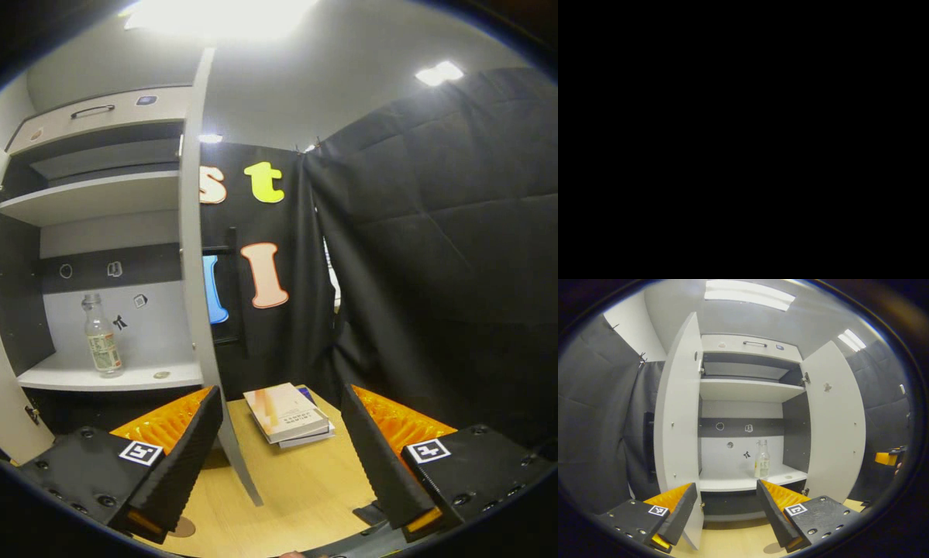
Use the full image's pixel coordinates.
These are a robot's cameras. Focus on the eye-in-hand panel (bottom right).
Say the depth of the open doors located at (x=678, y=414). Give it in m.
0.198 m.
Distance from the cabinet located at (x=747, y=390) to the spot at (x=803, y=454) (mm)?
444 mm.
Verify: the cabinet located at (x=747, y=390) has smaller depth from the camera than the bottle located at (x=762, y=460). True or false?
False.
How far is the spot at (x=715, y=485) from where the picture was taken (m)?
0.394 m.
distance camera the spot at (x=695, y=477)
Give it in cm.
31.9 cm.
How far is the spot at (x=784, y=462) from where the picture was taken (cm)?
71.4 cm.
